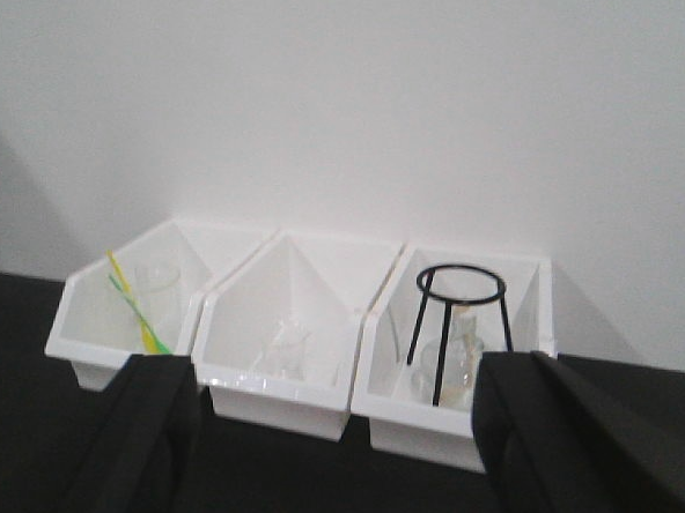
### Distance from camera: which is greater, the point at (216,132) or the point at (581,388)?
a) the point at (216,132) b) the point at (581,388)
a)

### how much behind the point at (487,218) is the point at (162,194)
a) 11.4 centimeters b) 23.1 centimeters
a)

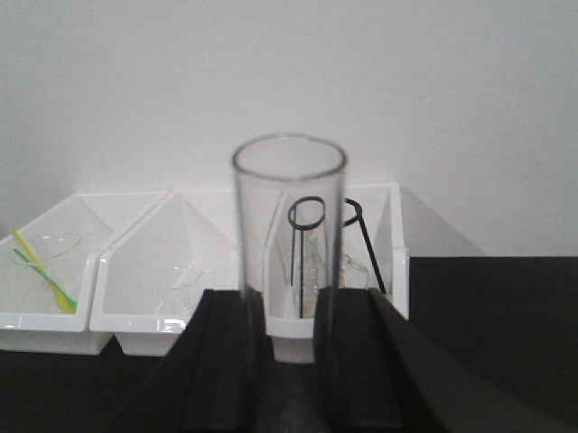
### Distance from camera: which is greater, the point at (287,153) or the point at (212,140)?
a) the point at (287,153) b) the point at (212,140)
b)

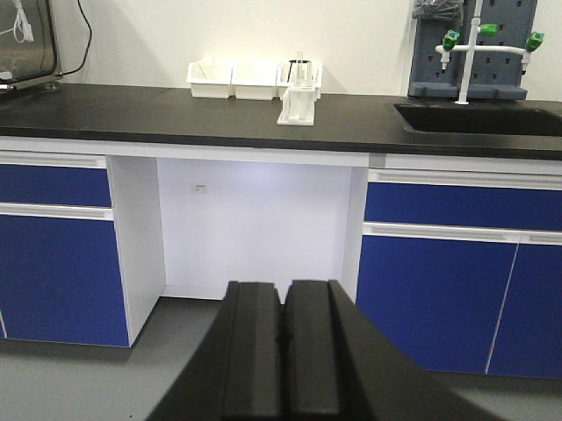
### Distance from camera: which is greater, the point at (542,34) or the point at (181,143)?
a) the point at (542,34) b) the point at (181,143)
a)

